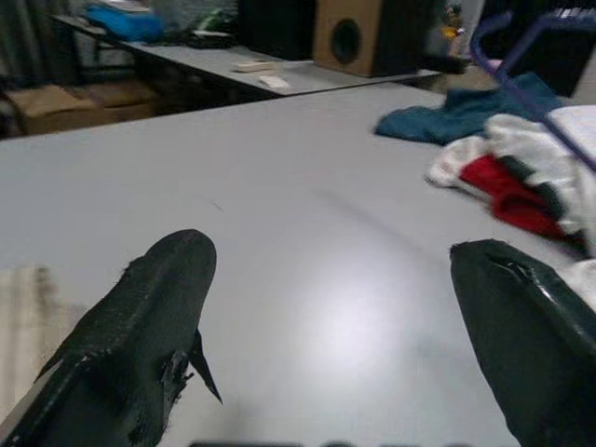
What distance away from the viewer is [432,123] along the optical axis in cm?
62.7

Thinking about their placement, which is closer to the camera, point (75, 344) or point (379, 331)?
point (75, 344)

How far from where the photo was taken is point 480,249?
0.280 feet

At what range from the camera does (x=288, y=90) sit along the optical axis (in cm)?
81.8

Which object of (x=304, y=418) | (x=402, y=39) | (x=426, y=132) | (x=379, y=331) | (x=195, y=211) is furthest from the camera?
(x=402, y=39)

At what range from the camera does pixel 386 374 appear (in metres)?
0.210

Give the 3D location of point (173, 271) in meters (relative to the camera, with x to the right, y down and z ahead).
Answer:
(-0.025, 0.010, 0.077)

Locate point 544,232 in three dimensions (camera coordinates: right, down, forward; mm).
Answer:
(245, 8, 368)

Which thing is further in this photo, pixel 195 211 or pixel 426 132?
pixel 426 132

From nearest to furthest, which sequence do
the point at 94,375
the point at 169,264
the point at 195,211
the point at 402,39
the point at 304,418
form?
the point at 94,375
the point at 169,264
the point at 304,418
the point at 195,211
the point at 402,39

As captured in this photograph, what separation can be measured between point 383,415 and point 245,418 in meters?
0.069

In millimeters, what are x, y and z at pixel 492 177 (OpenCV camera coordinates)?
(221, -54, 424)

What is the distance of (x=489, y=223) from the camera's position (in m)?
0.381

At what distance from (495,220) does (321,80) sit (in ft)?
2.189

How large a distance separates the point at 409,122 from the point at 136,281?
611mm

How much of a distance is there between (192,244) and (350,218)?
0.283 meters

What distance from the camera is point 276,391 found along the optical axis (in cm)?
19.4

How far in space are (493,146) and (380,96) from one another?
440mm

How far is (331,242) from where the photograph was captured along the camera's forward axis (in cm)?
32.2

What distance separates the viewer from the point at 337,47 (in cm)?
104.0

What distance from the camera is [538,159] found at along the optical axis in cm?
38.9

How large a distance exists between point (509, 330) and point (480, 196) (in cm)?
39.4

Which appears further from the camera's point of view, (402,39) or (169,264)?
(402,39)
